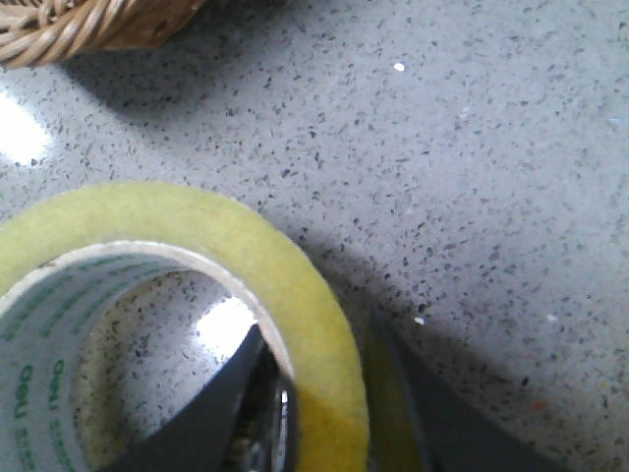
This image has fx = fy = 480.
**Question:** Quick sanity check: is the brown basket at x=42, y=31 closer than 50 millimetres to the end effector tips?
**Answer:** No

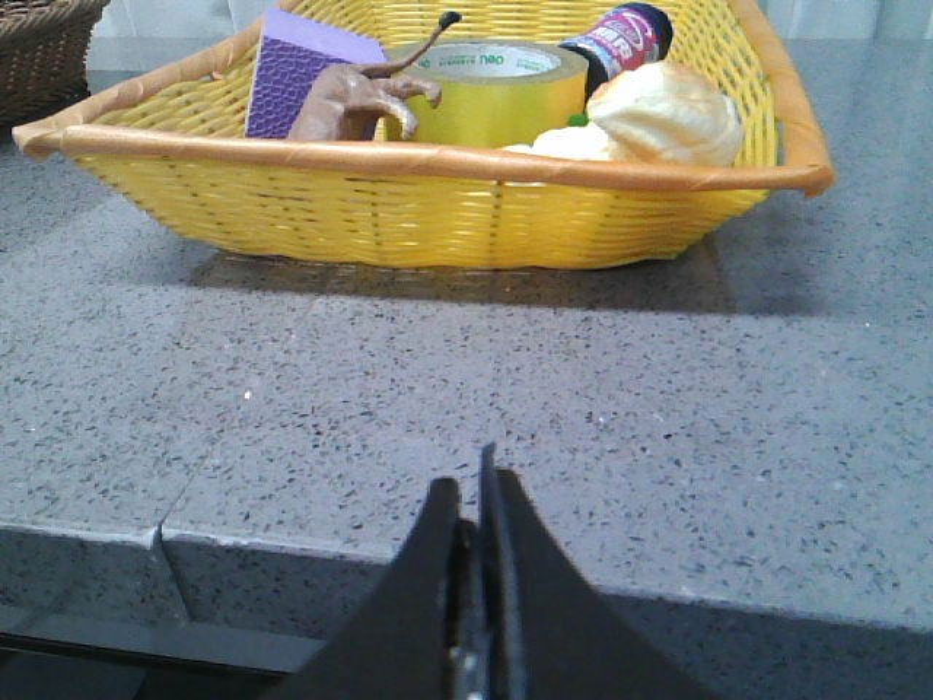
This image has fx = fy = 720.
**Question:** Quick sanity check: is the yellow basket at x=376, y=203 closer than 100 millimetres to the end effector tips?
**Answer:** No

